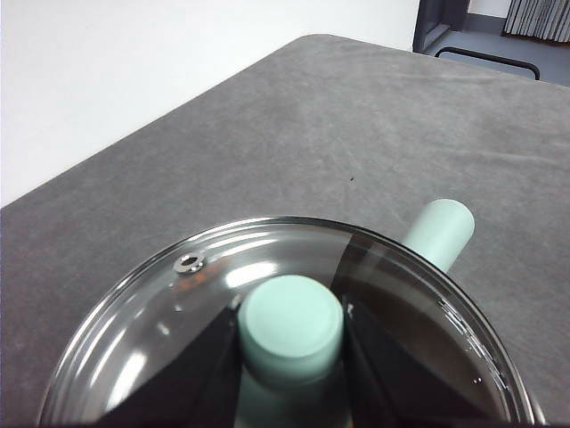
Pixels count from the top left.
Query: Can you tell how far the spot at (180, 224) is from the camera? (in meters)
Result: 0.407 metres
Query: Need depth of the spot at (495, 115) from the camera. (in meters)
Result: 0.553 metres
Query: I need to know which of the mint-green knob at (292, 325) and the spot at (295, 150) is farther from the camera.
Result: the spot at (295, 150)
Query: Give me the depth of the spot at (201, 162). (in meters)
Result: 0.483 metres
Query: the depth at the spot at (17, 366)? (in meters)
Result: 0.300 metres
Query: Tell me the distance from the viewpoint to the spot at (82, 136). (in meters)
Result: 0.476 metres
